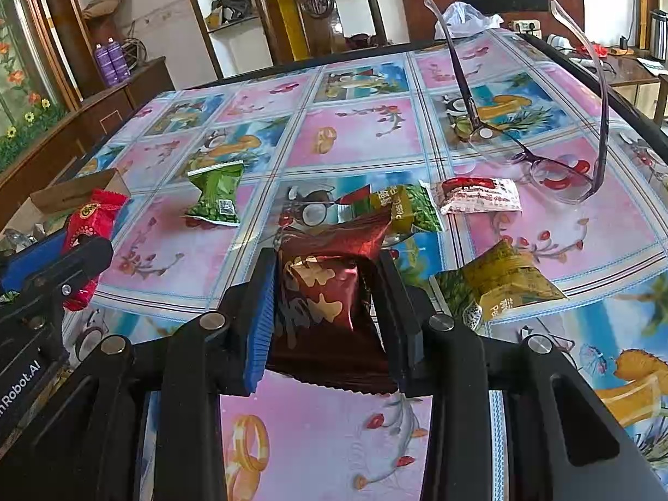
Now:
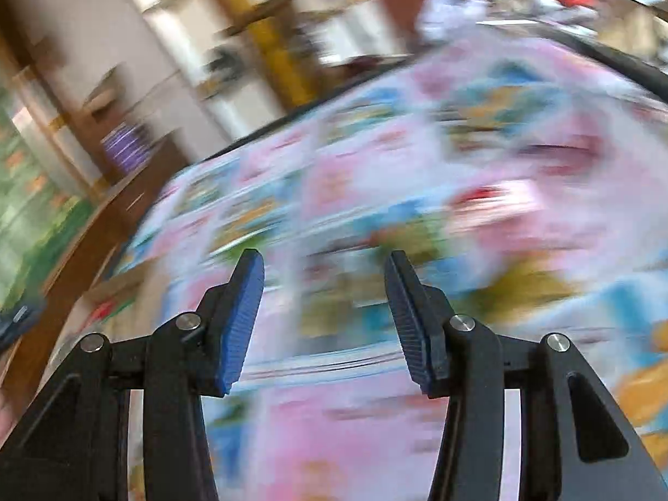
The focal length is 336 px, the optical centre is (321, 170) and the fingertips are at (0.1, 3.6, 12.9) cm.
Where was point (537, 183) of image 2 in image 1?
[525, 188]
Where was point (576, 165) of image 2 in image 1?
[568, 183]
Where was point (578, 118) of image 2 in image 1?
[579, 143]
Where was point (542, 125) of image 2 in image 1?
[543, 140]
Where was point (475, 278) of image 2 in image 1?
[449, 260]
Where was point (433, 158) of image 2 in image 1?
[427, 140]
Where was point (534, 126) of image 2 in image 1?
[534, 138]
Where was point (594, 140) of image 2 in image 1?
[590, 167]
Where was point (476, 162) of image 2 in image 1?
[469, 154]
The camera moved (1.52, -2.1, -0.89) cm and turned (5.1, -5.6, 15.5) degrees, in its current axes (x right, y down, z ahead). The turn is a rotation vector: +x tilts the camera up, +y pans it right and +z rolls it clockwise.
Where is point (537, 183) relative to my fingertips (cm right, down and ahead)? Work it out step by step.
Same point in image 1: (525, 188)
Lens distortion: large, but it has little effect on this depth
Corrected for the turn = (525, 188) rotated by (-5.1, 5.6, -15.5) degrees = (574, 156)
Disparity in x = 574 − 537 = 37 px
Pixels from centre = 574 − 321 = 253 px
Depth = (focal length × move right − pixels from centre × move ahead) / disparity = (336 × 1.52 − 253 × (-0.89)) / 37 = (510.72 − (-225.17)) / 37 = 735.89 / 37 = 19.9 cm
Right of the camera ≈ 15.0 cm
Down from the camera ≈ 0.9 cm
From the fingertips = (right, down, depth) − fingertips = (15.0, 0.9, 19.9) − (0.1, 3.6, 12.9) = (14.9, -2.7, 7.0) cm
Is that point where the fingertips would close? no
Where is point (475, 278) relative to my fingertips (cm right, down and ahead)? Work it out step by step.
Same point in image 1: (449, 260)
Lens distortion: too large to triangulate
Estimated depth ≈ 18.2 cm
Right of the camera ≈ 9.4 cm
Down from the camera ≈ 6.6 cm
From the fingertips = (right, down, depth) − fingertips = (9.4, 6.6, 18.2) − (0.1, 3.6, 12.9) = (9.3, 3.0, 5.3) cm
Is that point where the fingertips would close? no
